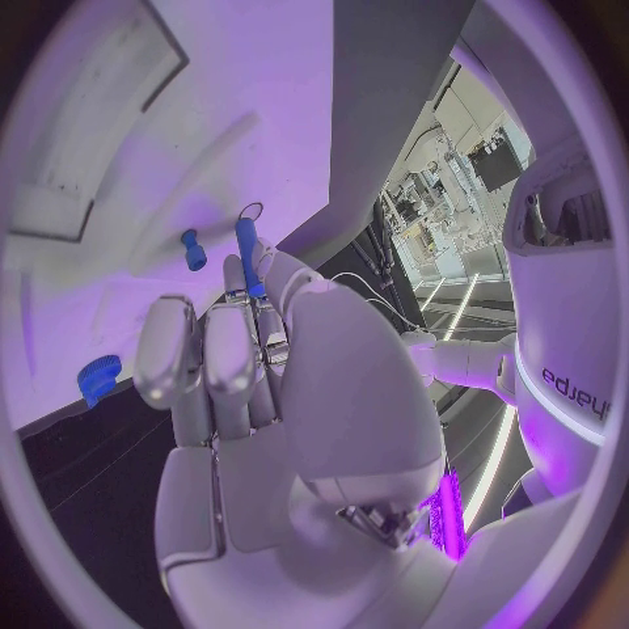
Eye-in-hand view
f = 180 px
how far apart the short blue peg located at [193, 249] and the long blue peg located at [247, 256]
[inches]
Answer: That's roughly 1.6 inches.
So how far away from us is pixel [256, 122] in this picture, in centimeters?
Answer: Around 7.0 centimeters.
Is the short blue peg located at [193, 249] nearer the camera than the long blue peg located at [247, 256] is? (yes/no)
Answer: Yes.
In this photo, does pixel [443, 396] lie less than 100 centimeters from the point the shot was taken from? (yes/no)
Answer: No.
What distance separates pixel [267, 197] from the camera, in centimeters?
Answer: Estimated at 13.2 centimeters.
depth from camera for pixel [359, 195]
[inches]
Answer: 10.6 inches, roughly.
